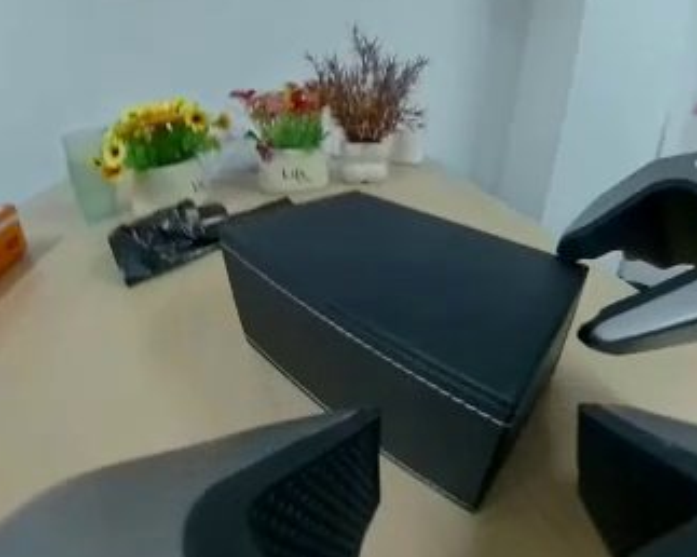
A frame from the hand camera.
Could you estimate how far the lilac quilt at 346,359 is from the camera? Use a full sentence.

I can't tell, because I don't see any lilac quilt.

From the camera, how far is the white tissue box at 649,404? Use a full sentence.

I can't spot any white tissue box.

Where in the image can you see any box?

395,290

